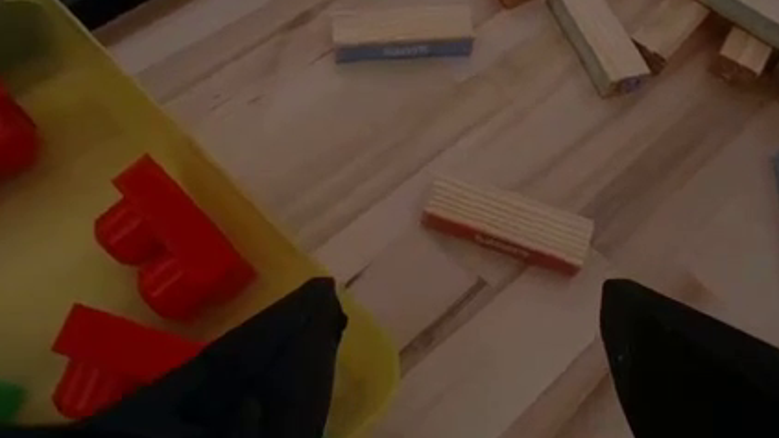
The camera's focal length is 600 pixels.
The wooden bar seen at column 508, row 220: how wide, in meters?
Close to 0.027 meters.
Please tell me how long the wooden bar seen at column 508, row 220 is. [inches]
Around 3.0 inches, longest side.
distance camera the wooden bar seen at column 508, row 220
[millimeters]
About 272 millimeters from the camera.
